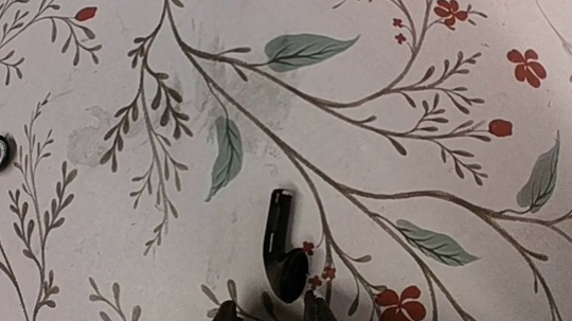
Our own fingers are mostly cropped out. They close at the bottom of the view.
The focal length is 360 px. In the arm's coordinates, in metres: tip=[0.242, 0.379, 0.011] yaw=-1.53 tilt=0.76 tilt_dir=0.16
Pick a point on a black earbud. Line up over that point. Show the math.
Black earbud: at (285, 266)
Spot straight below the gripper: (273, 311)
Gap right in the image ≈ 0.005 m
Gap up in the image ≈ 0.015 m
Image right, in the arm's axes = (cos(yaw), sin(yaw)) = (cos(-1.53), sin(-1.53)) = (0.041, -0.999)
Image up, in the arm's axes = (-sin(yaw), cos(yaw)) = (0.999, 0.041)
Move = gap right × image right + gap up × image up = 0.005 × (0.041, -0.999) + 0.015 × (0.999, 0.041) = (0.015, -0.004) m
Target = tip + move = (0.242, 0.379) + (0.015, -0.004) = (0.257, 0.375) m
Length of the move = √(0.015² + (-0.004)²) = 0.016 m
Already lined up (within 0.02 m)? 0.016 < 0.02, so yes
